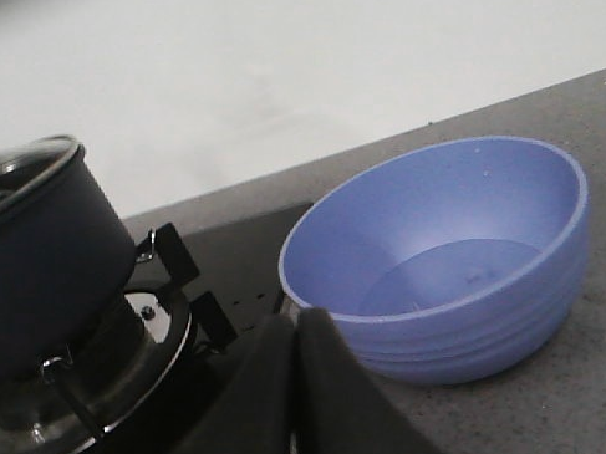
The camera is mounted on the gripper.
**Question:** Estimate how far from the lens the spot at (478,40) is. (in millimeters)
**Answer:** 540 mm

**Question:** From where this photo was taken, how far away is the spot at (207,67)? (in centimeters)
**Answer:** 59.7 cm

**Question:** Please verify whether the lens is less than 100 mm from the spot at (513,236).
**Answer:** nope

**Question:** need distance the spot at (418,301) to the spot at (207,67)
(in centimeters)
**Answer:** 36.0 cm

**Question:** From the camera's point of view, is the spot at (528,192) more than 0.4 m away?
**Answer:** nope

